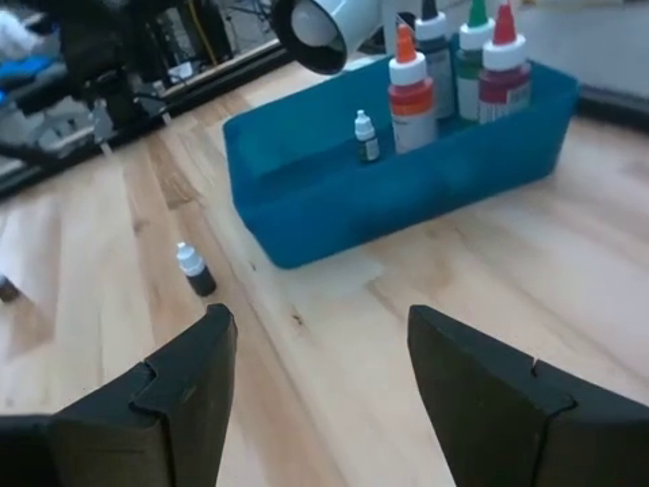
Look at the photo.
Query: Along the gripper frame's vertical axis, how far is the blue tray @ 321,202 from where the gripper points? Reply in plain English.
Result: The gripper's vertical error to the blue tray @ 321,202, expressed in its own frame, is 2.3 cm down.
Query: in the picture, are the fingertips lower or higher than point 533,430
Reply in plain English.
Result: The fingertips are higher in the picture.
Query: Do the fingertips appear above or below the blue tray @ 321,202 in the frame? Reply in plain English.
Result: In the frame, the fingertips are below the blue tray @ 321,202.
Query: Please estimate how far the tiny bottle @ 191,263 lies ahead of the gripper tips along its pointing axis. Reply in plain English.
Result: The approach depth from the fingertips to the tiny bottle @ 191,263 is about 21.7 cm.
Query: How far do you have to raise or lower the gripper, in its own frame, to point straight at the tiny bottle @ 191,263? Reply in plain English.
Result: In the gripper's frame, the vertical correction needed to align with the tiny bottle @ 191,263 is 7.6 cm down.
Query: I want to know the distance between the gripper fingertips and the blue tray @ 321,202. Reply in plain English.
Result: Straight-line range from the fingertips to the blue tray @ 321,202: 20.3 cm.
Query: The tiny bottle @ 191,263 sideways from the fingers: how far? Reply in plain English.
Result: The arm's lateral step to align the jaws with the tiny bottle @ 191,263 is 8.0 cm to the left.
